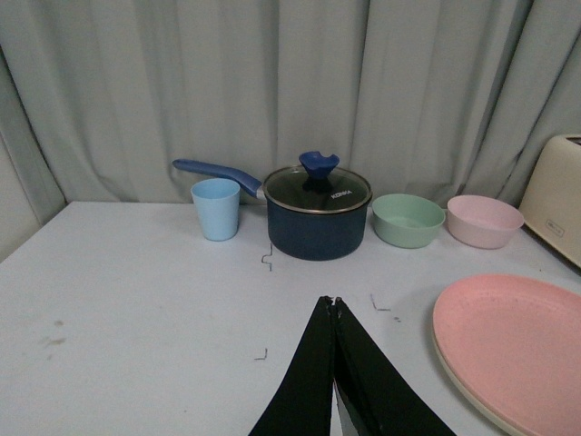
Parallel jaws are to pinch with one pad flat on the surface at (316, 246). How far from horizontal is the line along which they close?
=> 7 deg
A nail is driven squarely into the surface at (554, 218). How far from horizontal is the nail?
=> 1 deg
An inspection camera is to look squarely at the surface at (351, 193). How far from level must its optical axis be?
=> 80 deg
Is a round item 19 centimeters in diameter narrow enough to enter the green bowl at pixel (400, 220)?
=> no
